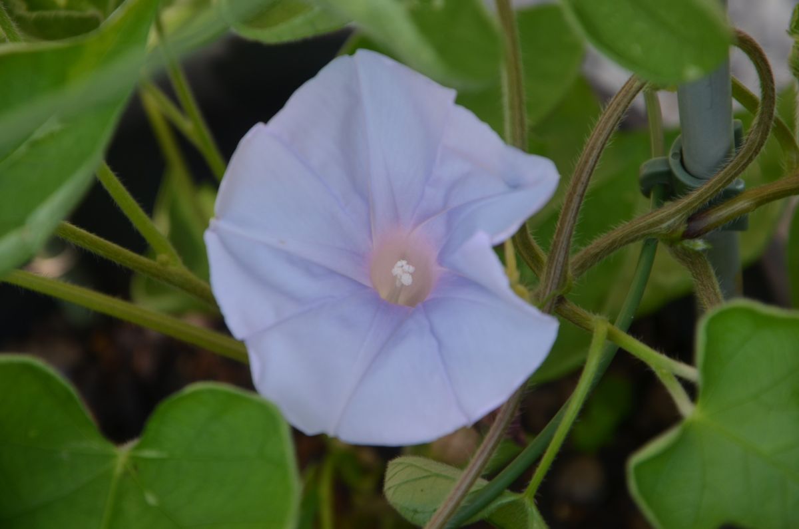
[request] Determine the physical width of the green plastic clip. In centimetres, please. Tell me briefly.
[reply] The physical width of the green plastic clip comes out to 2.5 cm.
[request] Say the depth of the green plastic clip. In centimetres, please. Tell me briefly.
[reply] In this image, the depth of the green plastic clip is roughly 30.1 cm.
